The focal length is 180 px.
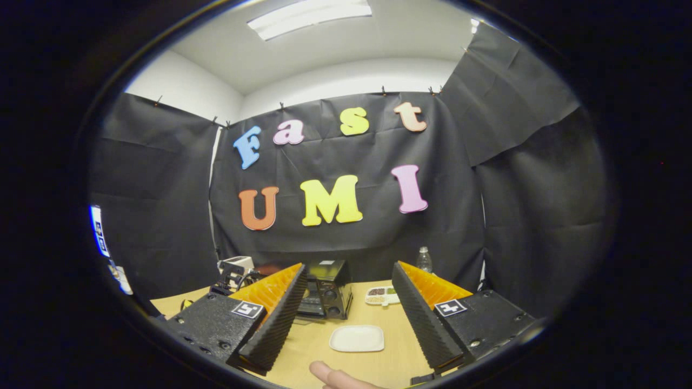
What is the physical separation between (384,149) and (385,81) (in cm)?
115.6

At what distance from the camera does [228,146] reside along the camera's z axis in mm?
1153

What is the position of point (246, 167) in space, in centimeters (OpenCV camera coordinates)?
(-74.4, -25.5, 109.7)

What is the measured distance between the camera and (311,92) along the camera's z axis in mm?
1572

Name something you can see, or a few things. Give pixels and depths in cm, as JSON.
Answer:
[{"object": "oven", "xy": [327, 294], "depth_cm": 41.8}]

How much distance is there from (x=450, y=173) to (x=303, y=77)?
7.258ft

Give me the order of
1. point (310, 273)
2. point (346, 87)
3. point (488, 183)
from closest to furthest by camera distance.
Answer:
point (310, 273) < point (488, 183) < point (346, 87)

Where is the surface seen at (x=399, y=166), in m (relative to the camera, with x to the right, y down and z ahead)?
(0.311, -0.215, 0.988)

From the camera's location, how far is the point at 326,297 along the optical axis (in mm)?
417

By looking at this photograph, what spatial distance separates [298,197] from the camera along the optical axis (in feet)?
3.38

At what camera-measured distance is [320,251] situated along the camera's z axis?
0.92 meters

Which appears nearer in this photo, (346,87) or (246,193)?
(246,193)

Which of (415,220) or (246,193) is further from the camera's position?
(246,193)

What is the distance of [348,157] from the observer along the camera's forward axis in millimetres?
1061

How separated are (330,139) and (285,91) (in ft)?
4.62

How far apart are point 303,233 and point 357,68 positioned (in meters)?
2.22

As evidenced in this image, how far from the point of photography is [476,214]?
829 mm

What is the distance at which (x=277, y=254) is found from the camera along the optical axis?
0.94 m
